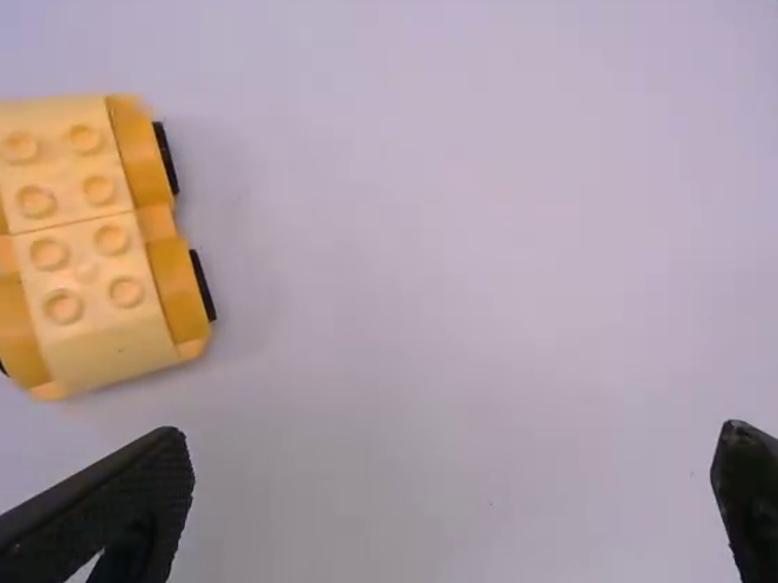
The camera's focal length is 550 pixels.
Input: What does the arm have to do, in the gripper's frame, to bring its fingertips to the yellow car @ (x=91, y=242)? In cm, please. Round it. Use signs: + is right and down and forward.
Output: (-11, -1, 7)
